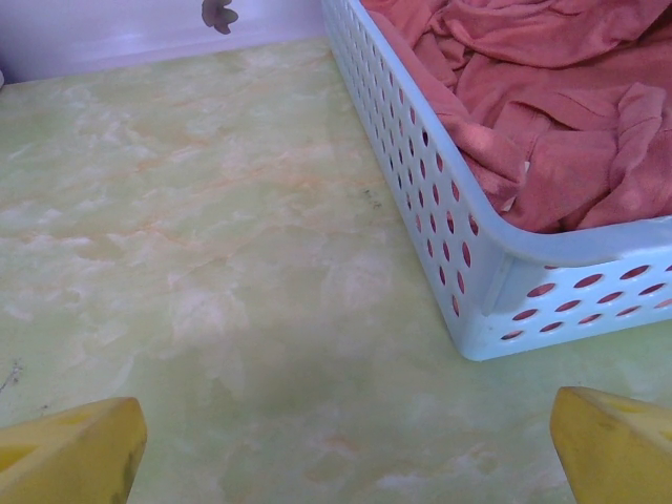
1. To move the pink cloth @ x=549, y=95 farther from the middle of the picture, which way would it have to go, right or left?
Right.
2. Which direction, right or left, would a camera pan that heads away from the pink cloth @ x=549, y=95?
Left.
